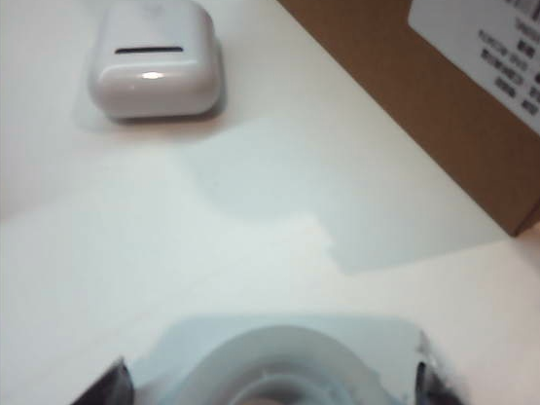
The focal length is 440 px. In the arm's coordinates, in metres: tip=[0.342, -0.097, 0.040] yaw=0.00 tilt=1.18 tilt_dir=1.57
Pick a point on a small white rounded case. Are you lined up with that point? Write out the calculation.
Small white rounded case: at (155, 62)
Spot straight below the gripper: (272, 400)
Gap right in the image ≈ -0.044 m
Gap up in the image ≈ 0.093 m
Image right, in the arm's axes = (cos(yaw), sin(yaw)) = (cos(0.00), sin(0.00)) = (1.000, 0.000)
Image up, in the arm's axes = (-sin(yaw), cos(yaw)) = (0.000, 1.000)
Move = gap right · image right + gap up · image up = -0.044 · (1.000, 0.000) + 0.093 · (0.000, 1.000) = (-0.044, 0.093) m
New position = tip + move = (0.342, -0.097) + (-0.044, 0.093) = (0.298, -0.004) m
Distance to move = √((-0.044)² + 0.093²) = 0.103 m
Lined up (within 0.02 m)? 0.103 ≥ 0.02, so no
